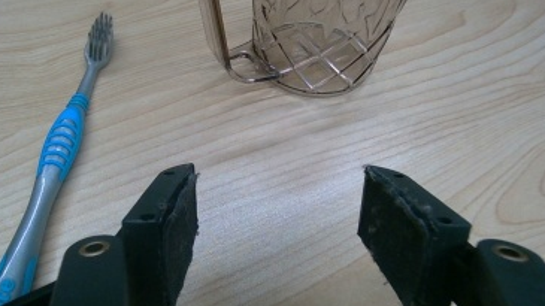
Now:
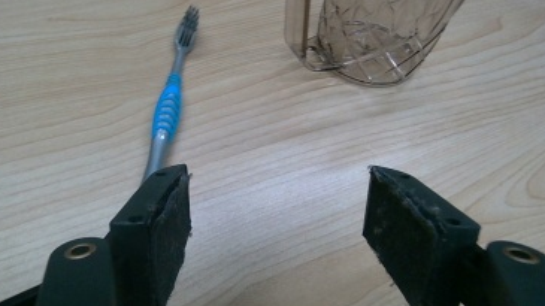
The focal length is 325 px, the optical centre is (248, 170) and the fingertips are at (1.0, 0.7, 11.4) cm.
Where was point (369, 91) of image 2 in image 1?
[313, 102]
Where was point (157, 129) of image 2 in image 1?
[43, 165]
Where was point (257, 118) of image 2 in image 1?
[177, 142]
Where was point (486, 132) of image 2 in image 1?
[448, 144]
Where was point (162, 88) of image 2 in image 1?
[59, 113]
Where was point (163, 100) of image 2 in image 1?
[55, 128]
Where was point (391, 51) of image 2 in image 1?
[331, 55]
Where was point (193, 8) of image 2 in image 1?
[105, 15]
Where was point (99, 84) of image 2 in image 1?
out of view
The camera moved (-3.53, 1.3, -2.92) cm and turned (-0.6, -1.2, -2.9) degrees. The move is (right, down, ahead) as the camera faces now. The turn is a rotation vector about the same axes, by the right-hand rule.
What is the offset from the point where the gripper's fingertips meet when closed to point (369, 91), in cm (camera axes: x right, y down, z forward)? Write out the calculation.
Match in image 1: (313, 102)
Lens distortion: small
Corrected for the turn = (313, 102) rotated by (0.6, 1.2, 2.9) degrees = (324, 102)
Shift in x = 324 − 369 = -45 px
Pixels from centre = 324 − 248 = 76 px
Depth = (focal length × move right − pixels from centre × move ahead) / shift = (325 × (-3.53) − 76 × (-2.92)) / (-45) = (-1147.25 − (-221.92)) / (-45) = -925.33 / (-45) = 20.6 cm
Right of the camera = (x − centre x) × depth / focal length = (369 − 248) × 20.6 / 325 = 7.7 cm
Down from the camera = (y − centre y) × depth / focal length = (91 − 170) × 20.6 / 325 = -5.0 cm
Offset = (right, down, depth) − fingertips = (7.7, -5.0, 20.6) − (1.0, 0.7, 11.4) = (6.7, -5.7, 9.2) cm
Between the fingers? no
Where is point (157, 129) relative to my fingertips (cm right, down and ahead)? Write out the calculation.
Match in image 1: (43, 165)
Lens distortion: small
Corrected for the turn = (43, 165) rotated by (0.6, 1.2, 2.9) degrees = (53, 152)
Shift in x = 53 − 157 = -104 px
Pixels from centre = 53 − 248 = -195 px
Depth = (focal length × move right − pixels from centre × move ahead) / shift = (325 × (-3.53) − (-195) × (-2.92)) / (-104) = (-1147.25 − 569.4) / (-104) = -1716.65 / (-104) = 16.5 cm
Right of the camera = (x − centre x) × depth / focal length = (157 − 248) × 16.5 / 325 = -4.6 cm
Down from the camera = (y − centre y) × depth / focal length = (129 − 170) × 16.5 / 325 = -2.1 cm
Offset = (right, down, depth) − fingertips = (-4.6, -2.1, 16.5) − (1.0, 0.7, 11.4) = (-5.6, -2.8, 5.1) cm
Between the fingers? no
